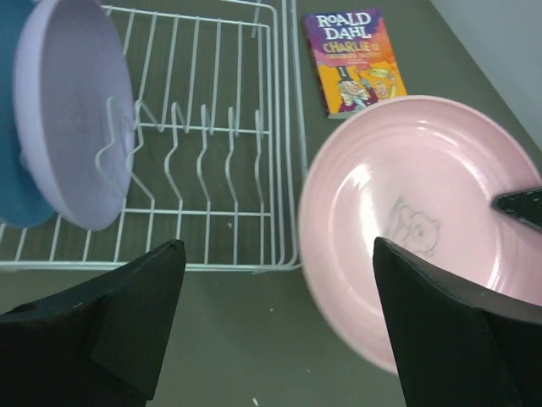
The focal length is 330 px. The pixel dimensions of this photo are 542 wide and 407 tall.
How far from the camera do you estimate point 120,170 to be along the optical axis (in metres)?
0.36

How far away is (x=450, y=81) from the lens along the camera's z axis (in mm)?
551

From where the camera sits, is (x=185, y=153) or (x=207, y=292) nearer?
(x=207, y=292)

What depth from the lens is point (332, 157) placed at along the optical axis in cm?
23.3

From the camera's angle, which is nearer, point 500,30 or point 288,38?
point 288,38

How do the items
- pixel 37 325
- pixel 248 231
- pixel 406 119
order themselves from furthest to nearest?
pixel 248 231, pixel 406 119, pixel 37 325

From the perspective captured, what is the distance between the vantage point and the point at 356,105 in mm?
475

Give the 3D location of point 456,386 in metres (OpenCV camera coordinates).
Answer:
(0.044, 0.044, 0.079)

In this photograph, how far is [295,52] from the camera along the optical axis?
1.662 feet

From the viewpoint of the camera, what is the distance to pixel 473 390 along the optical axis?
0.07 metres

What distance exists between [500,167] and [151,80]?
41.3cm

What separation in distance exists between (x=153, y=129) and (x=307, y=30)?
0.29 meters

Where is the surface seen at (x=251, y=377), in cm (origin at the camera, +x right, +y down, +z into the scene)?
(-2.5, 17.7, 33.5)

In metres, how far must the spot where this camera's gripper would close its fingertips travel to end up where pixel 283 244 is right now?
0.24

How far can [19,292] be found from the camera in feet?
1.06

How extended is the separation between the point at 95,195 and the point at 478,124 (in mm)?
328

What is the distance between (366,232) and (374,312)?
2.24 inches

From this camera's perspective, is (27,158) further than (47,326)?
Yes

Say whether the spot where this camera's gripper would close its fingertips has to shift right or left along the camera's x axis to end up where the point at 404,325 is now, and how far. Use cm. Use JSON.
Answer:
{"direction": "right", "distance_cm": 4.3}

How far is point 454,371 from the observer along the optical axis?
8.0 centimetres

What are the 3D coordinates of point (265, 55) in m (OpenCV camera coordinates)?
(-0.015, -0.223, 0.494)

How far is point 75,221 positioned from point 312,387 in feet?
0.91

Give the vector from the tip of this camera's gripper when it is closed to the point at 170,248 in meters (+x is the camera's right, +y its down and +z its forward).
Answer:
(-0.043, -0.002, -0.017)

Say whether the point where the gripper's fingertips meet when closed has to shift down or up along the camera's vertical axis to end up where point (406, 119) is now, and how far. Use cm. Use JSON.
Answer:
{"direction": "up", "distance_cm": 8.4}

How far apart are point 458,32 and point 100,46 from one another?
0.65 m

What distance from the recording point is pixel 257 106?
0.46m

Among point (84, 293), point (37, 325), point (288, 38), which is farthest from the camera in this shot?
point (288, 38)
